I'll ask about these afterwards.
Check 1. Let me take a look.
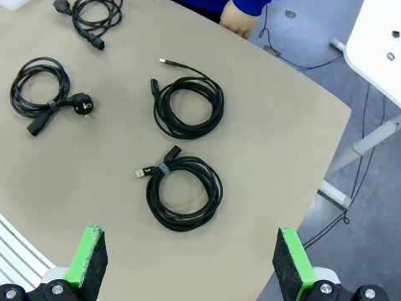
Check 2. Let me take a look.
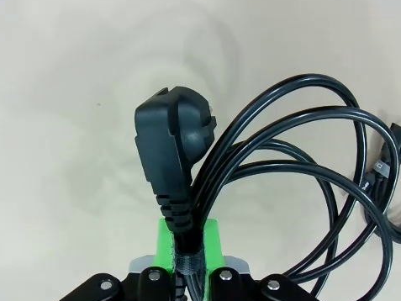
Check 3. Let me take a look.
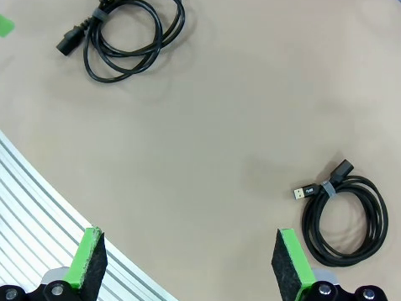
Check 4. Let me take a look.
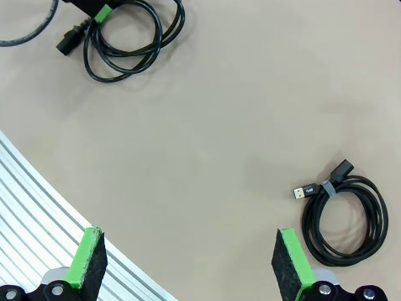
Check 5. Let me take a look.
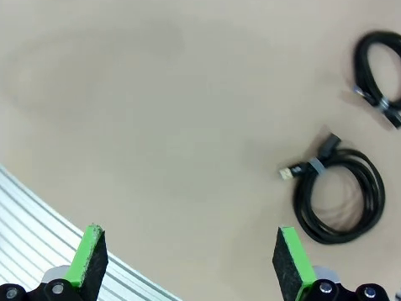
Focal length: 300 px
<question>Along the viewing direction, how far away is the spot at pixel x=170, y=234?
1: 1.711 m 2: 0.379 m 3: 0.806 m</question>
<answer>2</answer>
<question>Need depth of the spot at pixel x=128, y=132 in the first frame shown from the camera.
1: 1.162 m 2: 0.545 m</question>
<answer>2</answer>
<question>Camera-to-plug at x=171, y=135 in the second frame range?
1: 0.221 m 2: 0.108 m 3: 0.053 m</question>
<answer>2</answer>
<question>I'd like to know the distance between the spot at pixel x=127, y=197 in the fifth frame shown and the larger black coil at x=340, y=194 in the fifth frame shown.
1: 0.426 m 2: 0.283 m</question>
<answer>2</answer>
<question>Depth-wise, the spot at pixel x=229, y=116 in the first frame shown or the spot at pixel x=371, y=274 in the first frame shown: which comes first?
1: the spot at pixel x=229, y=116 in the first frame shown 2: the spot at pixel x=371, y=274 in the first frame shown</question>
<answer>1</answer>
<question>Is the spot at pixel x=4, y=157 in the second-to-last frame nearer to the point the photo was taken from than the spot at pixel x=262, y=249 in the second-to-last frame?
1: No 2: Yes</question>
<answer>1</answer>
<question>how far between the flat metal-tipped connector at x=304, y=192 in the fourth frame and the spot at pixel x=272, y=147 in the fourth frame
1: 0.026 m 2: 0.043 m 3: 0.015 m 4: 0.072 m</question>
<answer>4</answer>
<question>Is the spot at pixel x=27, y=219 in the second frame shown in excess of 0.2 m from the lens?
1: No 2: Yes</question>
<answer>2</answer>
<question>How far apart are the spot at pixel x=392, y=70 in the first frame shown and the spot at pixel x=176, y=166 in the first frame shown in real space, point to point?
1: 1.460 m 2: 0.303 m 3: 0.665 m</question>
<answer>3</answer>
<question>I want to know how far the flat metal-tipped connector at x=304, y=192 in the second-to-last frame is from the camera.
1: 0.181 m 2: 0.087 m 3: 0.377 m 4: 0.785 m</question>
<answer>3</answer>
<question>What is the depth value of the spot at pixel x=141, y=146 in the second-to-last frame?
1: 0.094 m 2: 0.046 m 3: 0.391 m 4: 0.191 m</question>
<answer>3</answer>
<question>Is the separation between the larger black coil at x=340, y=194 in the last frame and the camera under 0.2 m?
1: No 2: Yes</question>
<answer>1</answer>
